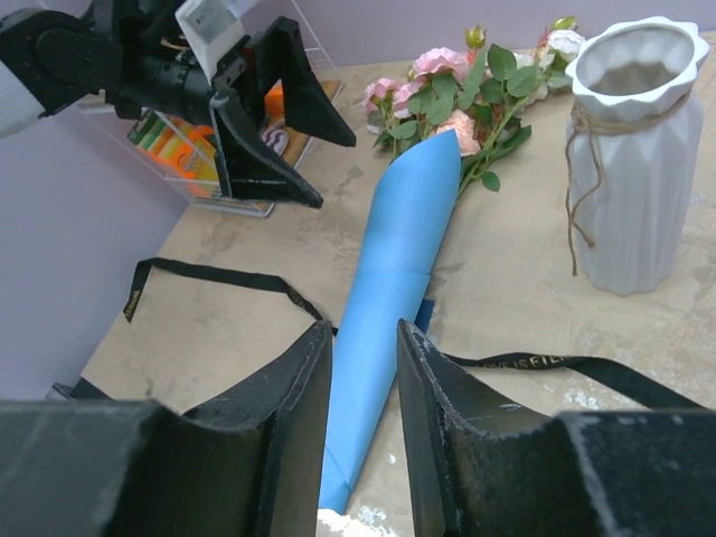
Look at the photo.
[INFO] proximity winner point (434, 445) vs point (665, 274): point (434, 445)
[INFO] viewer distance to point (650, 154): 26.9 cm
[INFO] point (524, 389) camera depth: 42.0 cm
